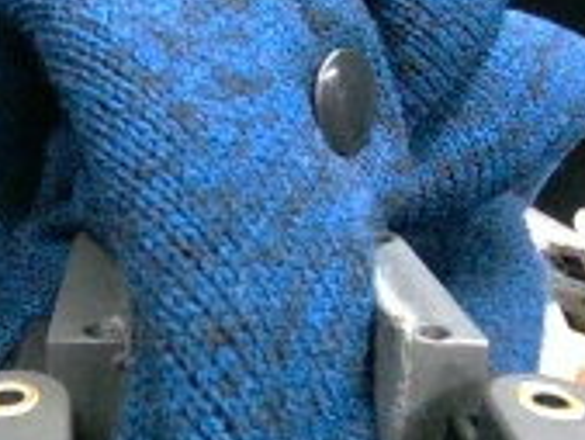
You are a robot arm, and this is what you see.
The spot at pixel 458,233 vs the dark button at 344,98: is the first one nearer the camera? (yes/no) no
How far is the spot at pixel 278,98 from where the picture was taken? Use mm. about 81mm
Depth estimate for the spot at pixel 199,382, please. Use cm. about 7.0cm
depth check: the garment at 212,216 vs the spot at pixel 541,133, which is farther the spot at pixel 541,133
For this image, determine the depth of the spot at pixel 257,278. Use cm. about 7.4cm
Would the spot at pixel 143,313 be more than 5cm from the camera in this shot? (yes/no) yes
